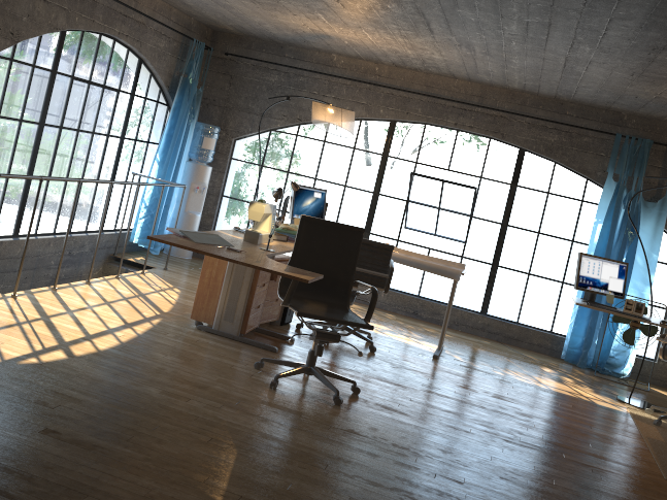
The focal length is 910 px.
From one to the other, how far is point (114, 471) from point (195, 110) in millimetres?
6255

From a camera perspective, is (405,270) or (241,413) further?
(405,270)

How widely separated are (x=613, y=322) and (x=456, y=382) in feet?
8.85

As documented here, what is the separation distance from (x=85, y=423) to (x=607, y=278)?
5102 mm

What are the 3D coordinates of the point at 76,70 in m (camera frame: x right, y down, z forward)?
(-10.03, -6.98, 34.52)

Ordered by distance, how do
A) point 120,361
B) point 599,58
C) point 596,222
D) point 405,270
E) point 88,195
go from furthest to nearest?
point 88,195 → point 405,270 → point 596,222 → point 599,58 → point 120,361

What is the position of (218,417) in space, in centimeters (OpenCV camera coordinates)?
(-58, 84, 466)

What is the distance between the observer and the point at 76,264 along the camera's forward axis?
8.20 meters

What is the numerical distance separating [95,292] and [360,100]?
396 centimetres

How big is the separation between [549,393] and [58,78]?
31.1 meters

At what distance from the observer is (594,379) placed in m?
8.64

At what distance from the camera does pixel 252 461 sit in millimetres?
4161

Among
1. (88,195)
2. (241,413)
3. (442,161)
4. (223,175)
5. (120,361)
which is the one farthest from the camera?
(88,195)

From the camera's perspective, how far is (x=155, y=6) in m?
8.33

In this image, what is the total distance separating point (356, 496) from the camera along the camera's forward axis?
4076 mm

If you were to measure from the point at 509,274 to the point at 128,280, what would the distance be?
1343cm

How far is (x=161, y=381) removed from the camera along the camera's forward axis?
5007 mm

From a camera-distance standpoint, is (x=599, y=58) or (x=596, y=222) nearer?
(x=599, y=58)

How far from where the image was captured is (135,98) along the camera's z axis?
23.9m

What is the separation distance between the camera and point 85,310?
6203mm

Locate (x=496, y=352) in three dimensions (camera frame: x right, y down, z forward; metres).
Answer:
(1.52, 0.94, 8.81)

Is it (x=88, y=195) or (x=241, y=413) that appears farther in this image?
(x=88, y=195)

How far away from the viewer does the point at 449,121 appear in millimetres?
9471
